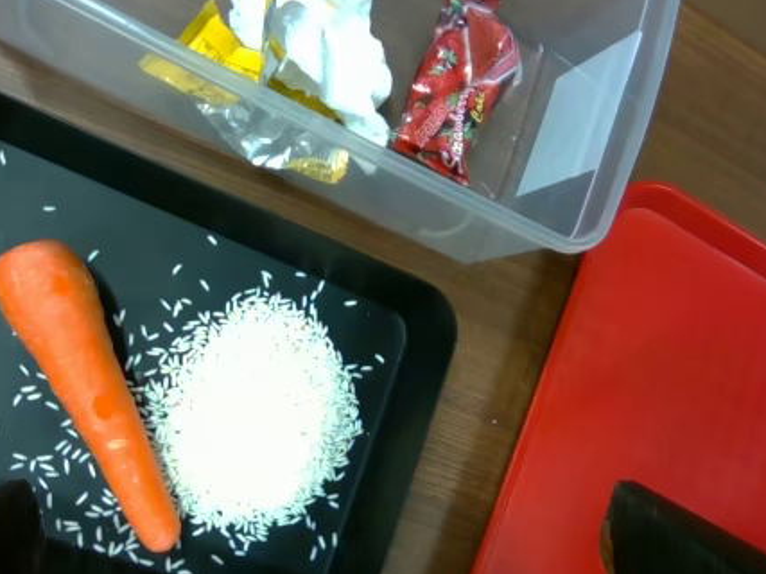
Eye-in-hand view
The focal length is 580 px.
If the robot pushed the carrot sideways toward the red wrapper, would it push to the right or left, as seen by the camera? right
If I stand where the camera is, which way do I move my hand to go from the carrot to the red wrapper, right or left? right
